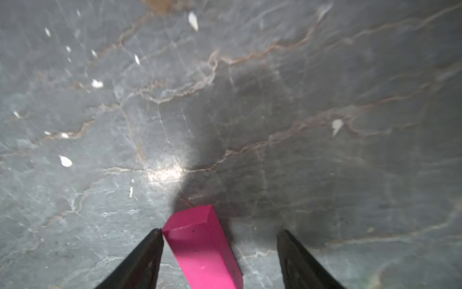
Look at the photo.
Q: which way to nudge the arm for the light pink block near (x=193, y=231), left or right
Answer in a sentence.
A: The light pink block near (x=193, y=231) lies to the gripper's left.
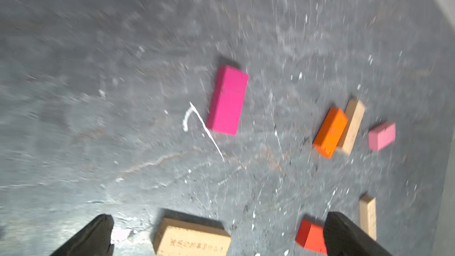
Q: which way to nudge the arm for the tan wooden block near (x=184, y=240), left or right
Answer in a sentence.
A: The tan wooden block near (x=184, y=240) lies to the gripper's left.
